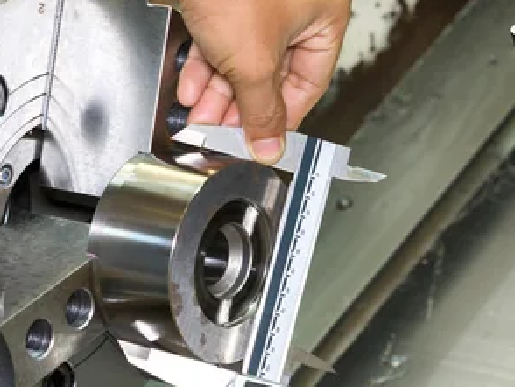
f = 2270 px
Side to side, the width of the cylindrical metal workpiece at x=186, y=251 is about 10 centimeters.
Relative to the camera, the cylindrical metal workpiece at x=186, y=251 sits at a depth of 112 centimeters.
